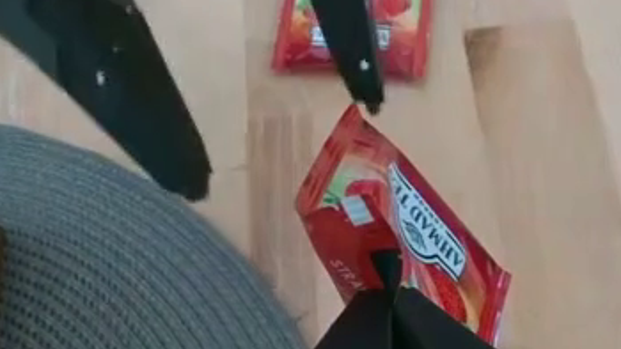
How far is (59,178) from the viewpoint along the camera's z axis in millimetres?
244

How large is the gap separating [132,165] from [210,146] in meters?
0.034

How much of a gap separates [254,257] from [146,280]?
1.67 inches

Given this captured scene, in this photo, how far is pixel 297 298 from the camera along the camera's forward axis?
8.33 inches

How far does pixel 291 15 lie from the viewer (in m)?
0.256

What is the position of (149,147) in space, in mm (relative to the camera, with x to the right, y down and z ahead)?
(-36, -6, 129)

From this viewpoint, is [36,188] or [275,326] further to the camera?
[36,188]

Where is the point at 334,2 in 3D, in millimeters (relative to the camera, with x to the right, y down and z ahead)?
(5, -35, 119)

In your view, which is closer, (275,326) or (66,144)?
(275,326)

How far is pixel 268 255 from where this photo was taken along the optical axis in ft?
0.719

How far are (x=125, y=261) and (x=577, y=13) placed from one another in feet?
0.701

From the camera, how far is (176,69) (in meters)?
0.259

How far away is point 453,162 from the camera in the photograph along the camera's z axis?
22.4 centimetres

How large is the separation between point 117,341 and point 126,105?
0.120 m

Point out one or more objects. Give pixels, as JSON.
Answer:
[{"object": "red tea sachet", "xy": [403, 232]}]

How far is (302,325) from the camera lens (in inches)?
8.17

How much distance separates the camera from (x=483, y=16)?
24.9 cm

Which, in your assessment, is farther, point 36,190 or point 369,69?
point 36,190
